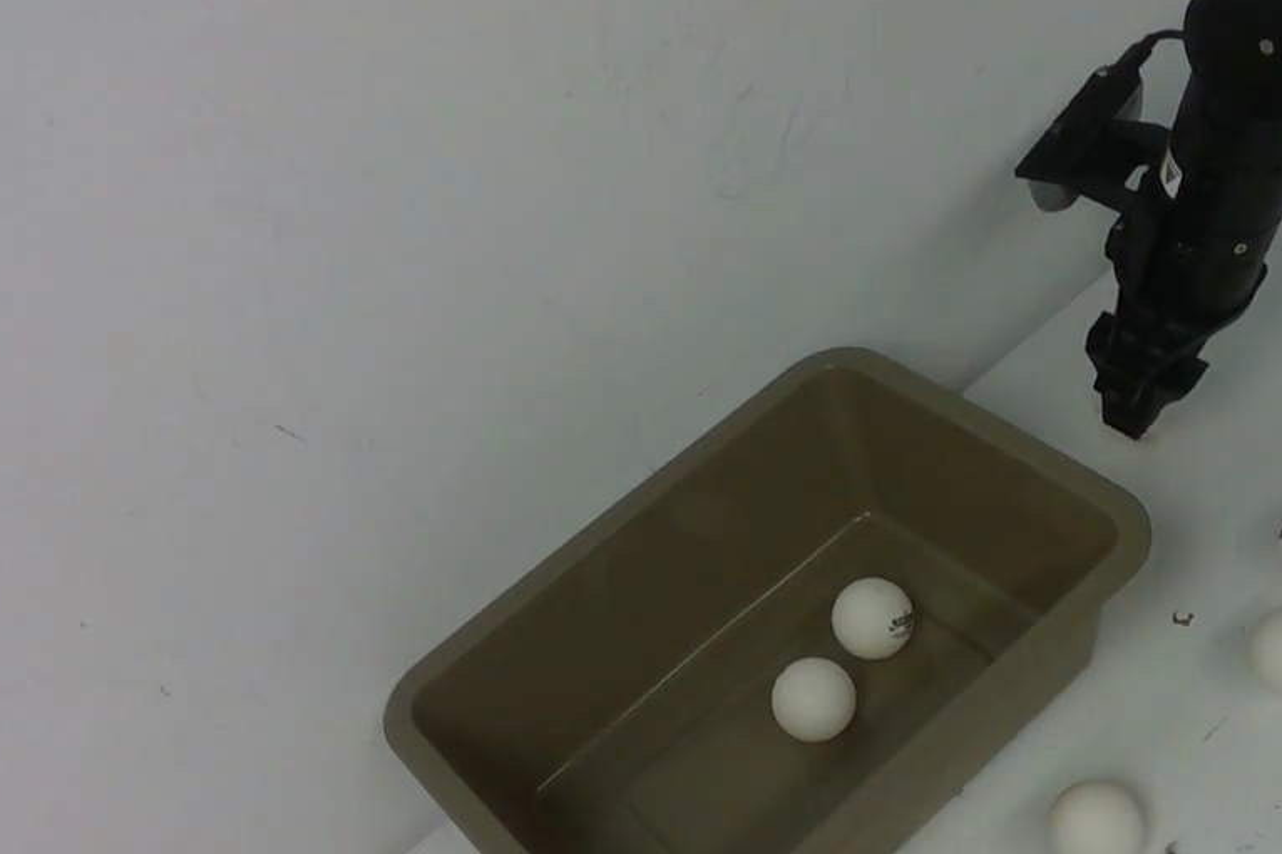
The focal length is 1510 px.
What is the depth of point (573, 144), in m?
0.623
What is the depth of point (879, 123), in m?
0.728
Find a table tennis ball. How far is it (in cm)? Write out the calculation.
Location: (810, 692)
Edges: (772, 700), (856, 700)
Size in pixels = 856 - 772 = 84 px
Physical size ≈ 3.9 cm
Depth = focal length * physical size / size in pixels = 1510 * 3.9 / 84 = 70.1 cm
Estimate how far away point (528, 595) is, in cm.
70.1
